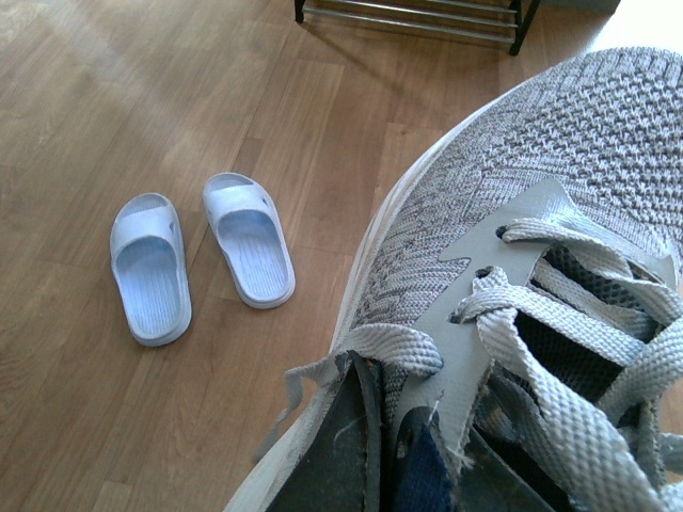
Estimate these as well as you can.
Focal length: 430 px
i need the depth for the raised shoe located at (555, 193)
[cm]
10.8 cm
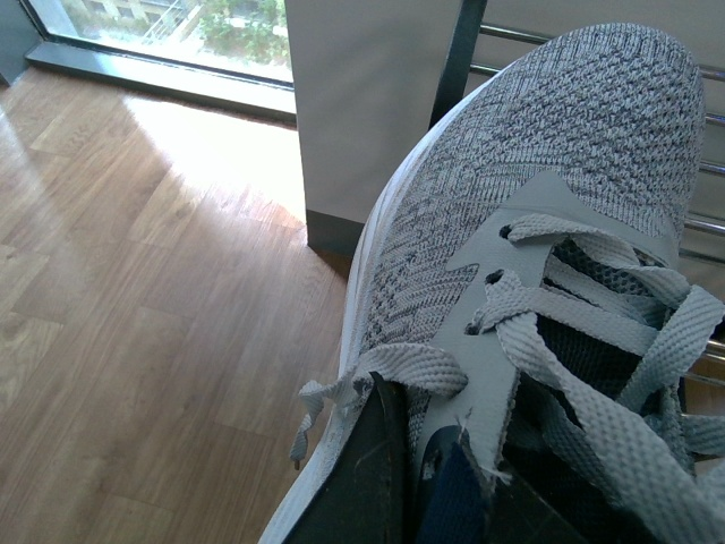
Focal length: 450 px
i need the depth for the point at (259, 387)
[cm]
71.6 cm
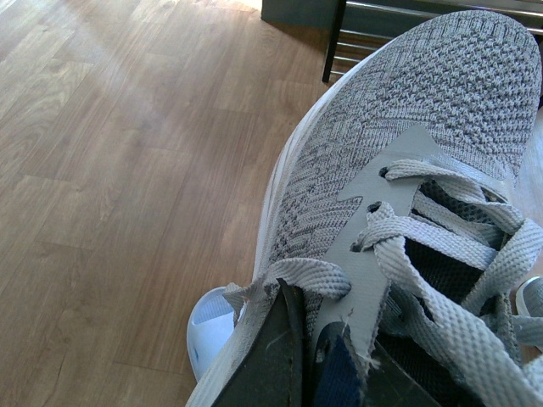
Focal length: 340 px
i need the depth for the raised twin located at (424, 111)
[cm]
12.1 cm
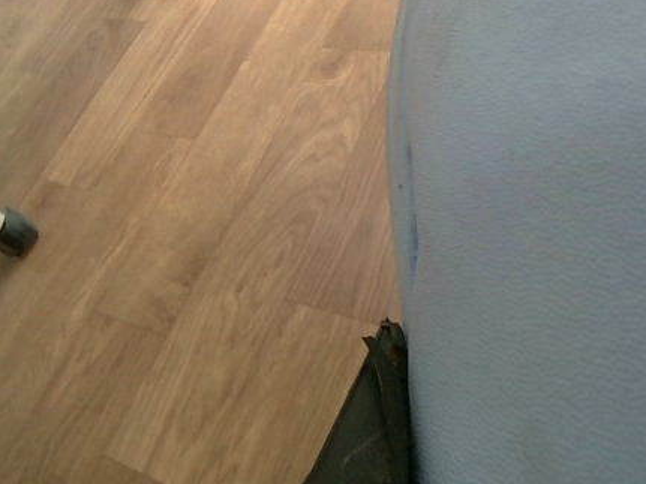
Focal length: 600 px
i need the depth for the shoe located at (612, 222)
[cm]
6.0 cm
